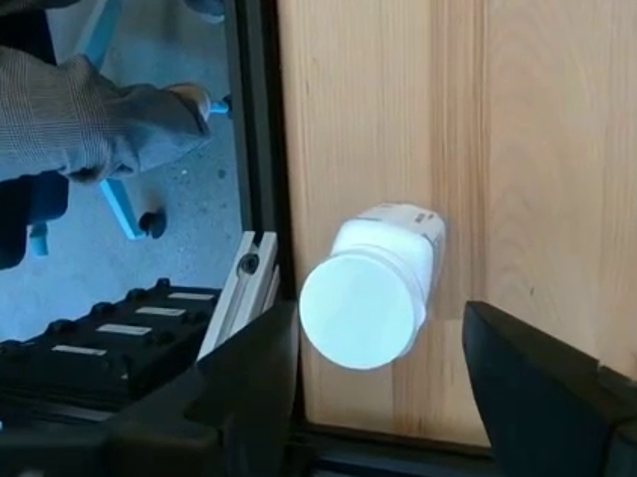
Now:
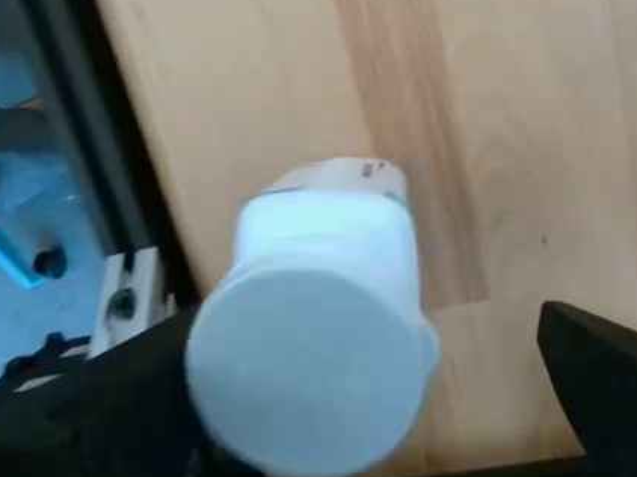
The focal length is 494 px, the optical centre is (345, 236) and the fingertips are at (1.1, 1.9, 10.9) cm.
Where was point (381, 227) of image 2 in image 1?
[416, 254]
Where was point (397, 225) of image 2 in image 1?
[425, 256]
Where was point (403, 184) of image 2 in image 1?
[443, 232]
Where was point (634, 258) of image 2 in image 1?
[593, 320]
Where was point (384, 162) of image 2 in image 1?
[434, 214]
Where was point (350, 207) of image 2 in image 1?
[402, 238]
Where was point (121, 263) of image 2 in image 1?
[252, 237]
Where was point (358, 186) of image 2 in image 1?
[411, 226]
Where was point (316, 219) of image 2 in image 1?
[382, 239]
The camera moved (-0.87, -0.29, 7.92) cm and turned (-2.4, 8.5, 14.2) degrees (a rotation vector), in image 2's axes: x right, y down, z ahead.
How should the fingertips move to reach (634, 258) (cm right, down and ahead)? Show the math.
In image 1: (593, 320)
Lens distortion: small
Corrected for the turn = (593, 320) rotated by (2.4, -8.5, -14.2) degrees = (516, 244)
Disparity in x = 516 - 634 = -118 px
Pixels from centre = 516 - 345 = 171 px
Depth = (focal length × move right - pixels from centre × move ahead) / disparity = (494 × (-0.87) - 171 × 7.92) / (-118) = (-429.78 - 1354.32) / (-118) = -1784.1 / (-118) = 15.1 cm
Right of the camera = (x - centre x) × depth / focal length = (634 - 345) × 15.1 / 494 = 8.8 cm
Down from the camera = (y - centre y) × depth / focal length = (258 - 236) × 15.1 / 494 = 0.7 cm
From the fingertips = (right, down, depth) - fingertips = (8.8, 0.7, 15.1) - (1.1, 1.9, 10.9) = (7.7, -1.2, 4.2) cm
Between the fingers? no
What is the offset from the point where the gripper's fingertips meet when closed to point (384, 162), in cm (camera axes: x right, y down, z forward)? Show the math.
In image 1: (434, 214)
Lens distortion: small
Corrected for the turn = (434, 214) rotated by (2.4, -8.5, -14.2) degrees = (350, 182)
Disparity in x = 350 - 384 = -34 px
Pixels from centre = 350 - 345 = 5 px
Depth = (focal length × move right - pixels from centre × move ahead) / disparity = (494 × (-0.87) - 5 × 7.92) / (-34) = (-429.78 - 39.6) / (-34) = -469.38 / (-34) = 13.8 cm
Right of the camera = (x - centre x) × depth / focal length = (384 - 345) × 13.8 / 494 = 1.1 cm
Down from the camera = (y - centre y) × depth / focal length = (162 - 236) × 13.8 / 494 = -2.1 cm
From the fingertips = (right, down, depth) - fingertips = (1.1, -2.1, 13.8) - (1.1, 1.9, 10.9) = (0.0, -4.0, 2.9) cm
Between the fingers? no
